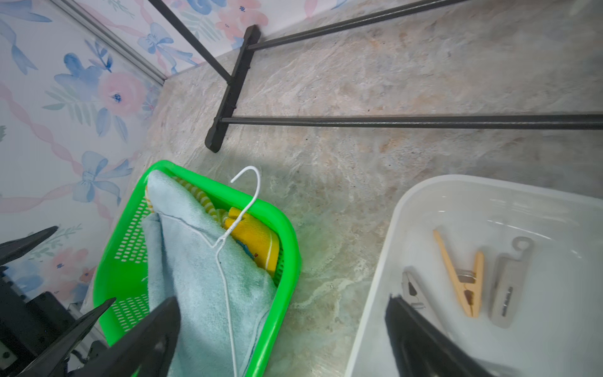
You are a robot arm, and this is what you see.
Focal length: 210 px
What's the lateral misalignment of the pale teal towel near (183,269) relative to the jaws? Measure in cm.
14.9 cm to the left.
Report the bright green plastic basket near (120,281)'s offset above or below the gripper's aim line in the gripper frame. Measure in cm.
23.4 cm down.
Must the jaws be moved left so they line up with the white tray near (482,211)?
No.
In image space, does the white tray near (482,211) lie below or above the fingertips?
Above.
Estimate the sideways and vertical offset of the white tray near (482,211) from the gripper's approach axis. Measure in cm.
19.1 cm to the right / 2.4 cm down.
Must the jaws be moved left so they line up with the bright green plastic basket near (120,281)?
Yes.
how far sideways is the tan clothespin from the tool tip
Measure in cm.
17.6 cm to the right.
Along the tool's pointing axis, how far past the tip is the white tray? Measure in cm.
Approximately 11.7 cm.
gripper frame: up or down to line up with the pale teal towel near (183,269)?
Down.
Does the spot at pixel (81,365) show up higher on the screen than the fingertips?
No.
